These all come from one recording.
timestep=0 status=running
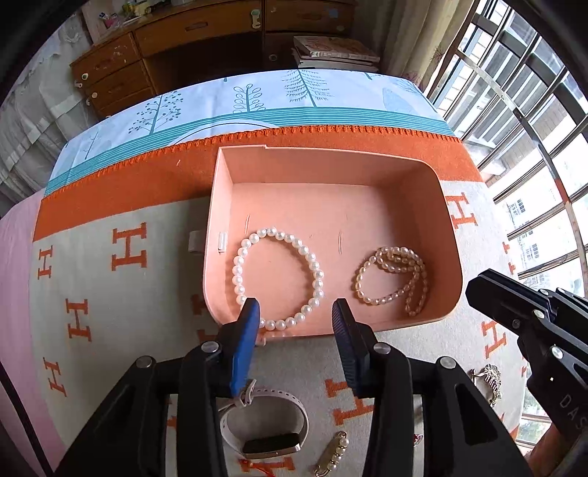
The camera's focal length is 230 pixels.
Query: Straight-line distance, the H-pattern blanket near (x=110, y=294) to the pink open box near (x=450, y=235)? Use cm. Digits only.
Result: 29.6
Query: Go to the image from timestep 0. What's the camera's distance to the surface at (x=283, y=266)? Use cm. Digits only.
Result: 17.2
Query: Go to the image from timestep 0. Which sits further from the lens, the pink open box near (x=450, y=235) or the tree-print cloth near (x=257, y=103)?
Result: tree-print cloth
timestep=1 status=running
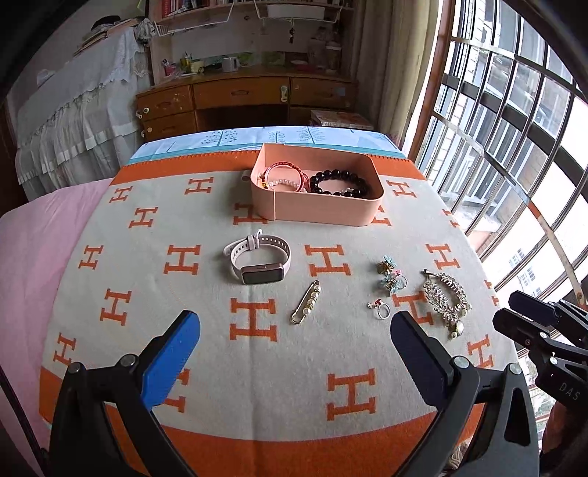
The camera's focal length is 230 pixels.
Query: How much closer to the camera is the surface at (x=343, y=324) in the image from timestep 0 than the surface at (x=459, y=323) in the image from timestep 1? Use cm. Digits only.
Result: 10.6
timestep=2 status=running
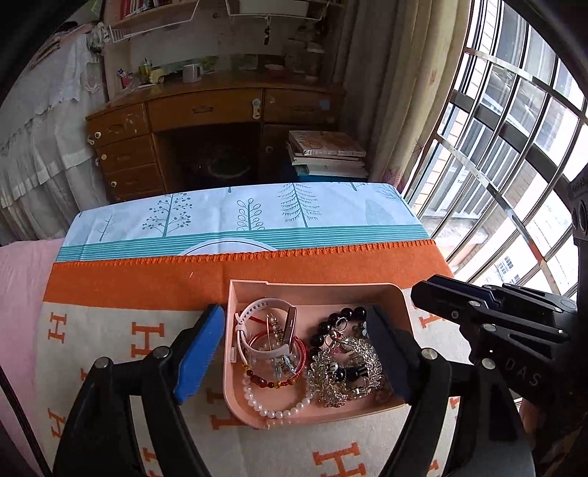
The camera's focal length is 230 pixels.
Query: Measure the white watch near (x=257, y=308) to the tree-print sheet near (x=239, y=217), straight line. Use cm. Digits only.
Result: 15.1
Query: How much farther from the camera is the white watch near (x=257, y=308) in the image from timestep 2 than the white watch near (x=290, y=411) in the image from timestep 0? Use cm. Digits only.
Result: 9.1
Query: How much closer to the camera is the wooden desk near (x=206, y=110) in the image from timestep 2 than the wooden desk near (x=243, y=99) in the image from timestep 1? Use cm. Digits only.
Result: 19.1
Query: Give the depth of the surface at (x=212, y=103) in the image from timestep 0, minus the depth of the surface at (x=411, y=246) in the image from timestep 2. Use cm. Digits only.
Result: -9.1
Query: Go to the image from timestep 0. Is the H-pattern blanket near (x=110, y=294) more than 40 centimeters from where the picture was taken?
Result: no
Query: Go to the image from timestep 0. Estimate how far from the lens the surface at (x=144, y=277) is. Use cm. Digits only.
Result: 16.5
